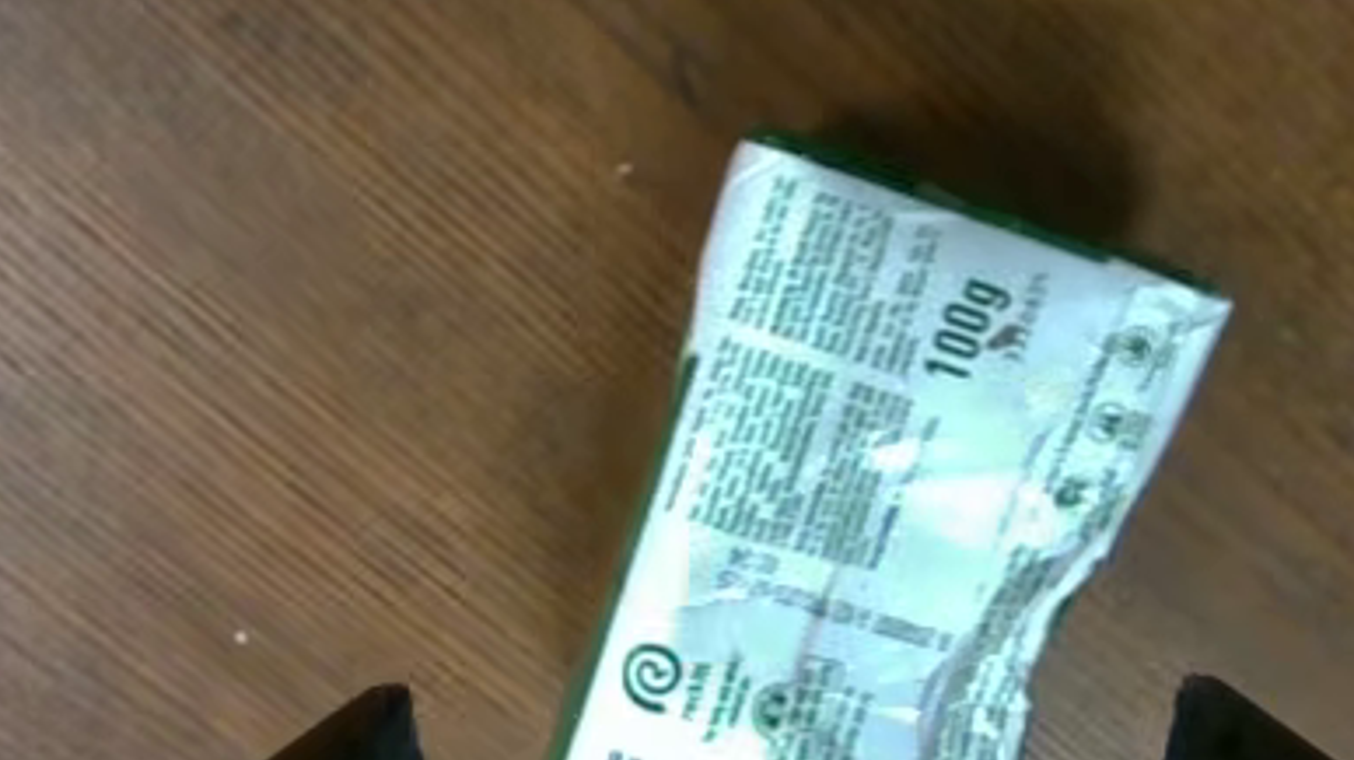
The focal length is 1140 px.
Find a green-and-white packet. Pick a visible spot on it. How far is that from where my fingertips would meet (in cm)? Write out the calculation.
Where the fingertips would meet: pixel (793, 746), depth ≈ 9.5 cm
Green-and-white packet: pixel (872, 600), depth ≈ 12.2 cm
Forward = object depth - fingertip depth = 12.2 - 9.5 = 2.7 cm
Right of the fingertips ≈ 0.8 cm
Down from the fingertips ≈ -0.6 cm
Total distance = sqrt(forward^2 + right^2 + down^2) = sqrt(2.7^2 + 0.8^2 + (-0.6)^2) = 2.9 cm
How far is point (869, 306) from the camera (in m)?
0.116
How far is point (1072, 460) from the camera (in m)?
0.122
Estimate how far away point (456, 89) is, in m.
0.141
